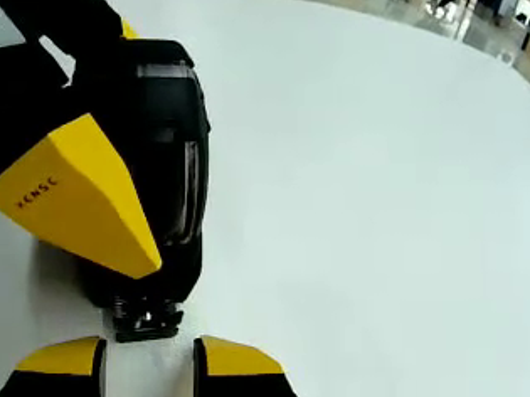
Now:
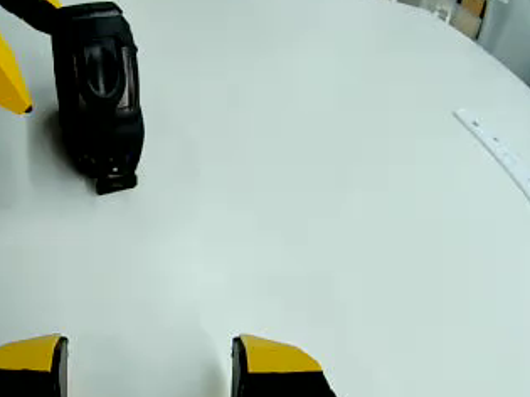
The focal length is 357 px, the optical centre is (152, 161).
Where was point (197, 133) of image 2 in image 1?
[277, 242]
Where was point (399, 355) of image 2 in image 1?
out of view
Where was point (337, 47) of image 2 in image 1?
[437, 111]
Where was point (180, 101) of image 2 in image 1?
[258, 182]
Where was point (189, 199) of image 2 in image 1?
hidden
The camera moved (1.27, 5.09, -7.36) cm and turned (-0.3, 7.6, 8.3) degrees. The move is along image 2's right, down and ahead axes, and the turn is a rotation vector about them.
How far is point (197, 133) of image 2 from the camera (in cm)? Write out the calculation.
In image 1: (277, 242)
Lens distortion: too large to triangulate
Depth by eye: about 24.7 cm
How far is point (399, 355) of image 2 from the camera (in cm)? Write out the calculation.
In image 1: out of view, so can't triangulate
Depth by eye: about 13.1 cm
